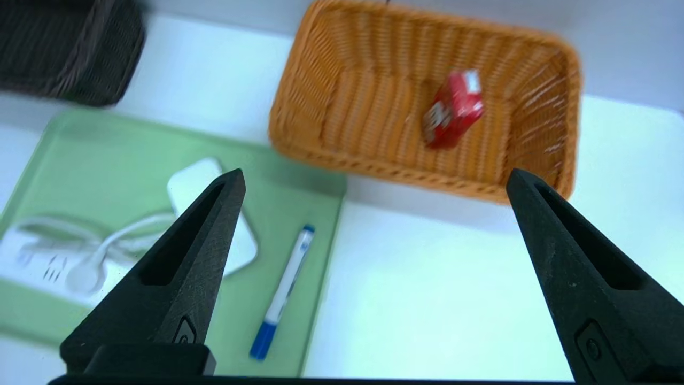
Please tell me the depth of pixel (244, 53) as seen from the camera. Tell me briefly.
About 0.466 meters.
Of the two, pixel (650, 24) and pixel (92, 160), which is closest to the camera? Tell me briefly.
Should be pixel (650, 24).
Depth reading at pixel (382, 349)? Tell me briefly.
Depth: 0.362 meters.
What depth does the camera see pixel (407, 53) at? Tell me briefly.
About 0.413 meters from the camera.
